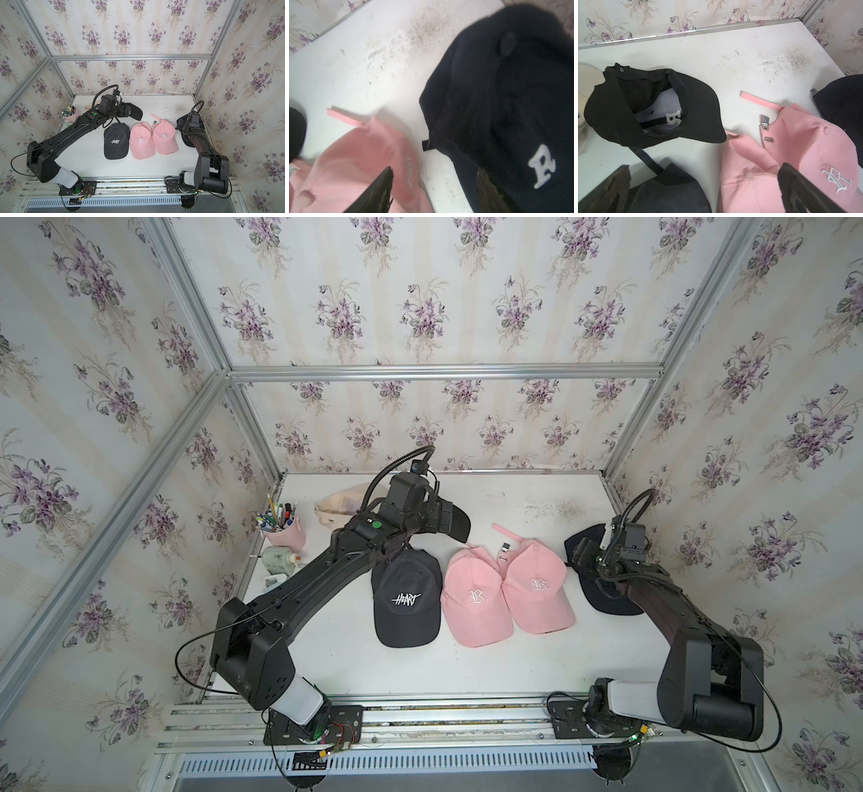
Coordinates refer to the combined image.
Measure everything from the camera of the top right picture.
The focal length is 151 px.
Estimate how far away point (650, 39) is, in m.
0.461
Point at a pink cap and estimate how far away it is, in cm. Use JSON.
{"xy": [806, 140], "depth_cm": 31.2}
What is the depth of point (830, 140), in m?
0.308
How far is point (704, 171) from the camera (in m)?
0.316
